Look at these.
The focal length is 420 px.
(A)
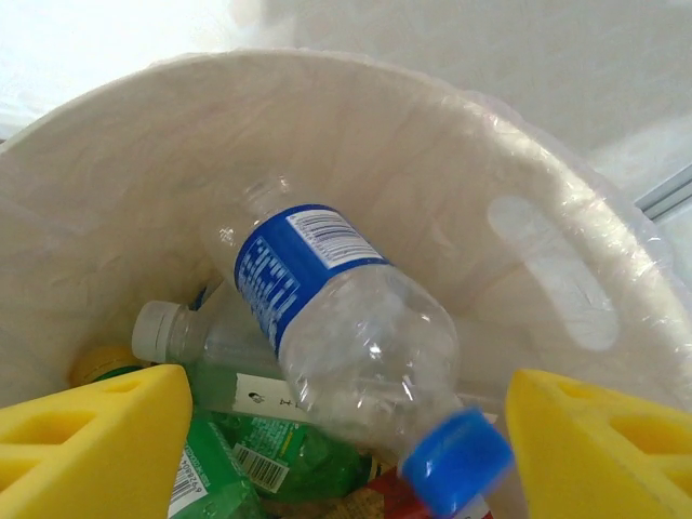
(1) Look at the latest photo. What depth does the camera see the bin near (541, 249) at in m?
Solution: 0.208 m.
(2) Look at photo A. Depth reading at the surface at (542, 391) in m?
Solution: 0.079 m.
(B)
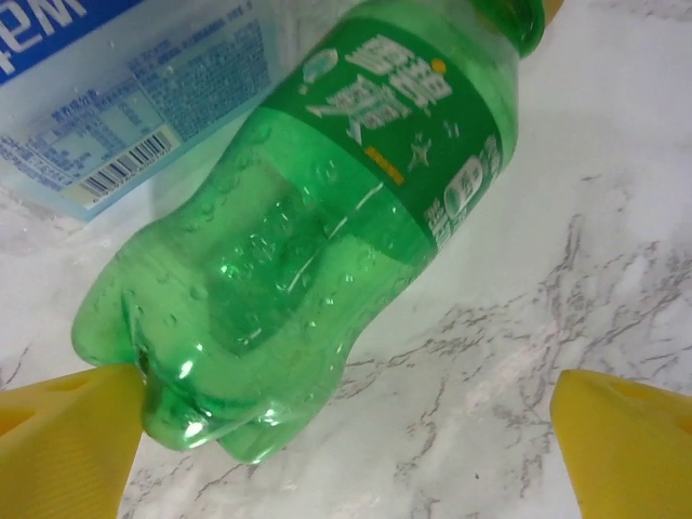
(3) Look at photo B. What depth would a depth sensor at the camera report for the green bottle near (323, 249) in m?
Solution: 0.087 m.
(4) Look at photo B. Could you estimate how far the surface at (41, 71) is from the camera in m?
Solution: 0.087 m.
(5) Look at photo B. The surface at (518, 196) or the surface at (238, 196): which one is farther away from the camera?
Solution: The surface at (518, 196).
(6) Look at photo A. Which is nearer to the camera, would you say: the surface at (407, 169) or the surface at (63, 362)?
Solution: The surface at (63, 362).
